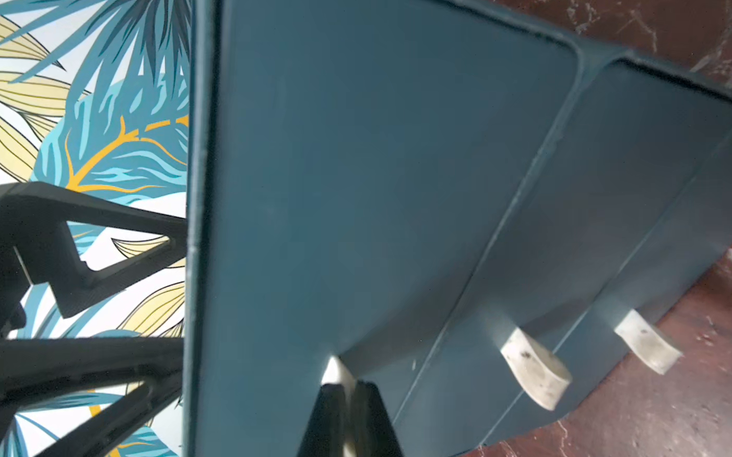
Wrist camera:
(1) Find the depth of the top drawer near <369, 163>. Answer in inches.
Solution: about 2.7 inches
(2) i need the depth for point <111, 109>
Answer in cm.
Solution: about 51.5 centimeters
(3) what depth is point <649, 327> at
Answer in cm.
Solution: about 16.3 centimeters
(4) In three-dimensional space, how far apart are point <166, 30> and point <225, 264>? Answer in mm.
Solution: about 632 millimeters
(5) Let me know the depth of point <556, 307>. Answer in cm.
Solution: about 13.7 centimeters
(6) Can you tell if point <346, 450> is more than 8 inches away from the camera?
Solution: no
